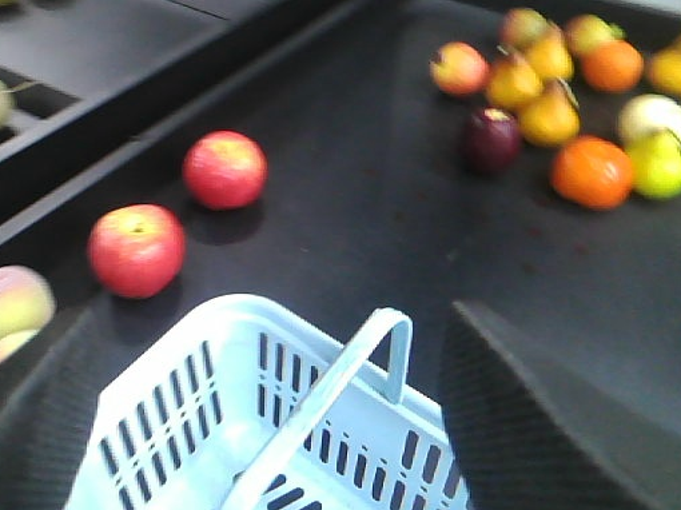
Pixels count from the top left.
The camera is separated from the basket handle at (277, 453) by 32.1 cm.
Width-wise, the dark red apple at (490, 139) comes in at 7.1 cm.
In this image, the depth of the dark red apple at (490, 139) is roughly 81.1 cm.
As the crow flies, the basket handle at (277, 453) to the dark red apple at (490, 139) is 58.7 cm.
